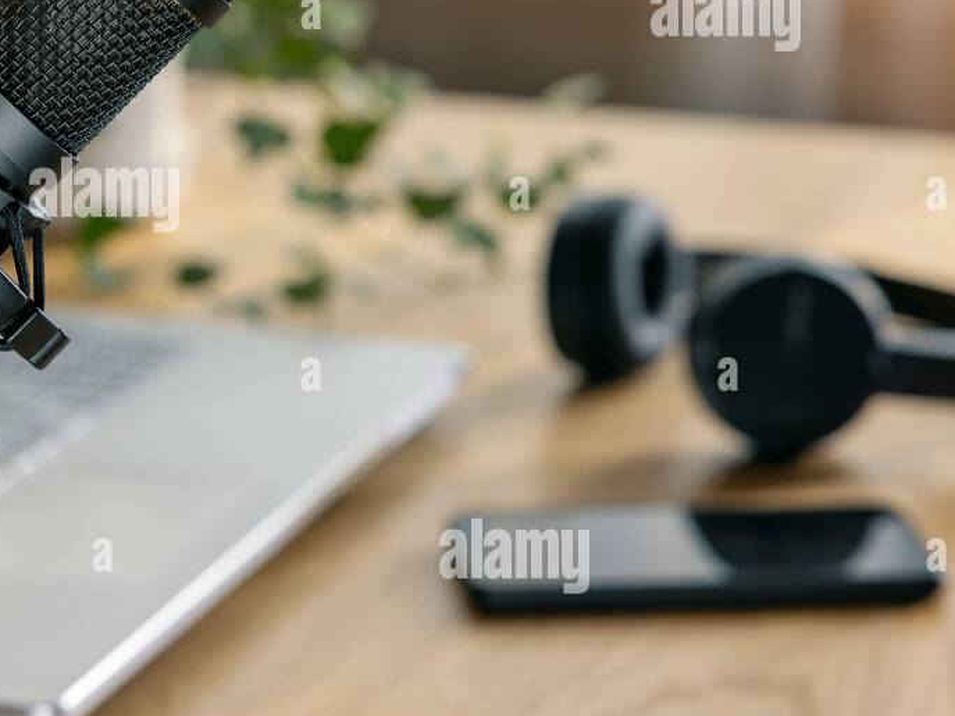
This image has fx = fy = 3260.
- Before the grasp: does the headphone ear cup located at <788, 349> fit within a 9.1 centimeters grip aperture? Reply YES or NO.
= YES
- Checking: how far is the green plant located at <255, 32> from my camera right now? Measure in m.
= 1.249
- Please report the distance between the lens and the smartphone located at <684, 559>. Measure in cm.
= 94.6
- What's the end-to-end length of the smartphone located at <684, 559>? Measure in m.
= 0.144
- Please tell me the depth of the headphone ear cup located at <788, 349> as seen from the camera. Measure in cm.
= 102.5
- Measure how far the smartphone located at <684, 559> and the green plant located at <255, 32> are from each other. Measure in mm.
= 367
